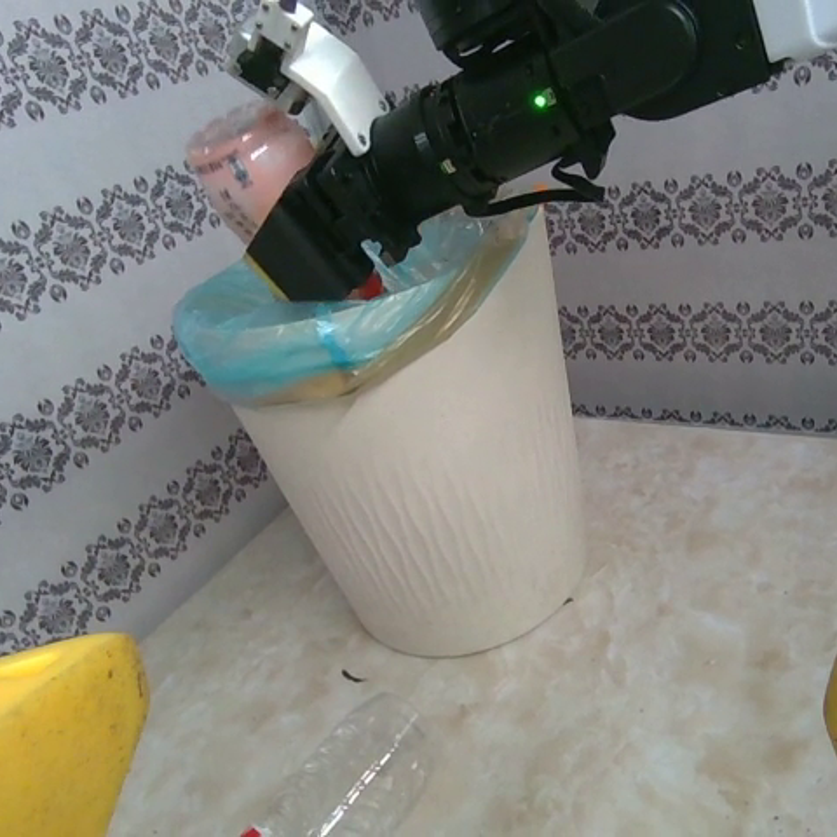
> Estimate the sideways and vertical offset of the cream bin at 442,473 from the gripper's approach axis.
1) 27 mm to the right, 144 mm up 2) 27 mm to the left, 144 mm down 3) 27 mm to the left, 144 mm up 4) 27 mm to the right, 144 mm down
2
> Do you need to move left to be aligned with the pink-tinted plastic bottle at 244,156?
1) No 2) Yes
2
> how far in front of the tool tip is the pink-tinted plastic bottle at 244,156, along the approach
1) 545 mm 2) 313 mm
2
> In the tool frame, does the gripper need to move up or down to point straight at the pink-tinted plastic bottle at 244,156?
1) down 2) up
2
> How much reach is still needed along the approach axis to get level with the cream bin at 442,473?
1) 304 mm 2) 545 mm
1
